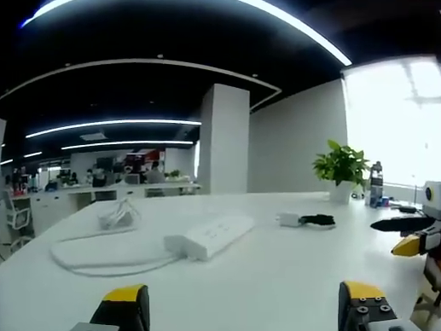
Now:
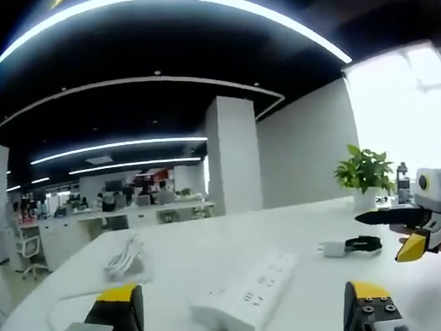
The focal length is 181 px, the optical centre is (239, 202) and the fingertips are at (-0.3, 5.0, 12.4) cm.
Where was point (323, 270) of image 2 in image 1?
[278, 234]
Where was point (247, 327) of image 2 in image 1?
[202, 249]
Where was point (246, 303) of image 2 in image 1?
[205, 235]
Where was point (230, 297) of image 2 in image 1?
[195, 231]
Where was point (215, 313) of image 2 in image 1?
[180, 240]
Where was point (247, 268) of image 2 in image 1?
[213, 219]
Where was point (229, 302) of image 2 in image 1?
[193, 233]
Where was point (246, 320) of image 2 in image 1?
[202, 244]
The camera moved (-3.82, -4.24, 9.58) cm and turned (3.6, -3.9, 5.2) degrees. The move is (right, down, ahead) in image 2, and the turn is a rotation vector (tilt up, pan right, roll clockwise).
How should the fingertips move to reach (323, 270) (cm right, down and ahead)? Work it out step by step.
Same point in image 1: (278, 234)
Lens distortion: too large to triangulate
Depth: about 29.7 cm
Right of the camera: about 15.9 cm
Down from the camera: about 12.7 cm
From the fingertips = (right, down, depth) - fingertips = (15.9, 12.7, 29.7) - (-0.3, 5.0, 12.4) = (16.2, 7.7, 17.3) cm
Between the fingers? no
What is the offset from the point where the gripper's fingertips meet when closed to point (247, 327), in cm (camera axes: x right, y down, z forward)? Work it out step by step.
Same point in image 1: (202, 249)
Lens distortion: too large to triangulate
Depth: about 15.8 cm
Right of the camera: about 0.9 cm
Down from the camera: about 13.2 cm
From the fingertips = (right, down, depth) - fingertips = (0.9, 13.2, 15.8) - (-0.3, 5.0, 12.4) = (1.2, 8.2, 3.4) cm
Between the fingers? no
